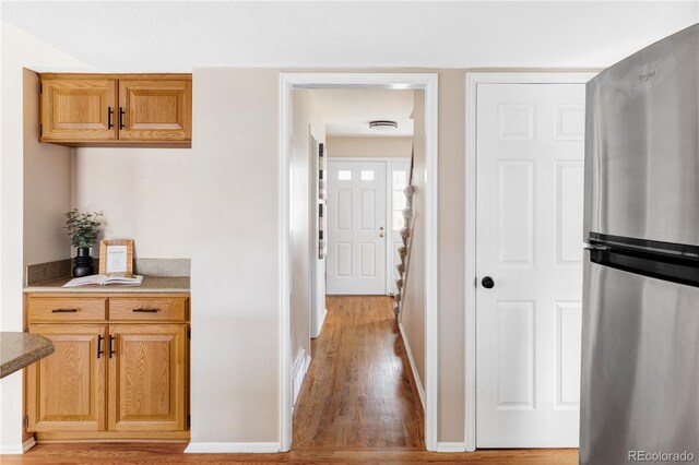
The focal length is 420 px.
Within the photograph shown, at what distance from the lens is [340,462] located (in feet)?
7.52

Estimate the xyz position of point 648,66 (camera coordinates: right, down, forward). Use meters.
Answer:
(0.62, -0.34, 0.86)

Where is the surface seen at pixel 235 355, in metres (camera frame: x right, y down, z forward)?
(-0.65, 0.70, 2.40)

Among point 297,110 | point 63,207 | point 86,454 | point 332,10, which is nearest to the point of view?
point 332,10

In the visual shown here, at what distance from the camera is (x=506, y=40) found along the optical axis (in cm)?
205

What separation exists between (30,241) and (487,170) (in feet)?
8.96

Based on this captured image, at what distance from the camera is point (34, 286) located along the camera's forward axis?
8.04ft

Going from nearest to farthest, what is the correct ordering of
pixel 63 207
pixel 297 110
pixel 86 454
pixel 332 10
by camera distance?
pixel 332 10, pixel 86 454, pixel 63 207, pixel 297 110

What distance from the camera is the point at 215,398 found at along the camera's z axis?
2.39 m

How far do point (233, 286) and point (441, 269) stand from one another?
47.4 inches

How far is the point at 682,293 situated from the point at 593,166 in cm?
40

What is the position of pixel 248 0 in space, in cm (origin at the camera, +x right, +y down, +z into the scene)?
(-41, -94, 169)

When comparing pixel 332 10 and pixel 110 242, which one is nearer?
pixel 332 10

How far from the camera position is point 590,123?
1095mm

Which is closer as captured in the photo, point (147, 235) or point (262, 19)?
point (262, 19)

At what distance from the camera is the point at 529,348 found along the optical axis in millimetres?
2402

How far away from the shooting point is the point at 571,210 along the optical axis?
239 cm

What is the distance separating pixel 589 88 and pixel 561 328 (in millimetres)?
1693

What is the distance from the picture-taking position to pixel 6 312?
2.39 m

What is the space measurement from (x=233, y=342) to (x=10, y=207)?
151 centimetres

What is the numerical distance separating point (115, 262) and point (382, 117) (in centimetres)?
340

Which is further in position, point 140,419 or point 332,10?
point 140,419

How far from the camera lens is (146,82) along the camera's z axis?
99.7 inches
